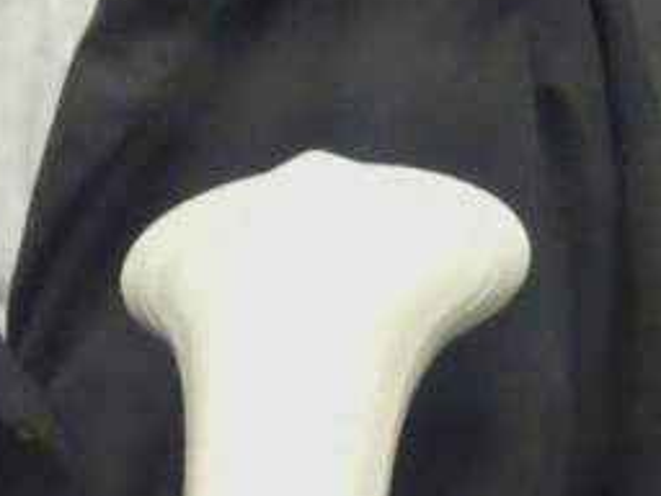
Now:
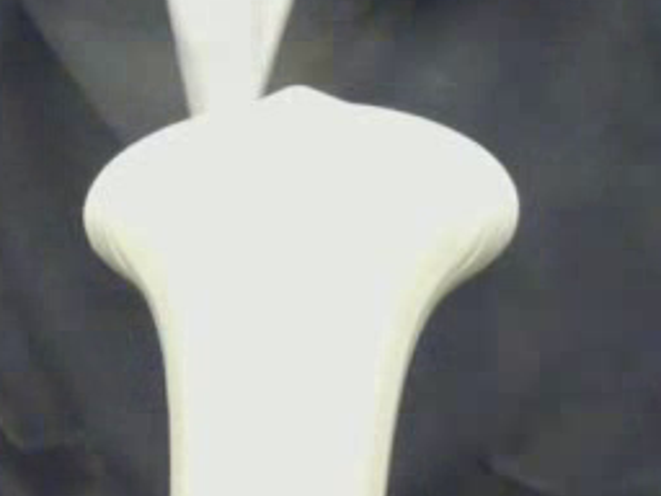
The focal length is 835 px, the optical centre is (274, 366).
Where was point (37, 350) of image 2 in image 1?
out of view
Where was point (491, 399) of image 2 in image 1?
out of view
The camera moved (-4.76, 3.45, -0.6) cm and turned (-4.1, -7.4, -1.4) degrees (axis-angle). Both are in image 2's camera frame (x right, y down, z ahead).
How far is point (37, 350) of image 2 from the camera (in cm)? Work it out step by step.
Match in image 1: out of view, so can't triangulate
Depth ≈ 36.6 cm
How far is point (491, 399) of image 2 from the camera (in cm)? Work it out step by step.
Match in image 1: out of view, so can't triangulate
Depth ≈ 31.3 cm
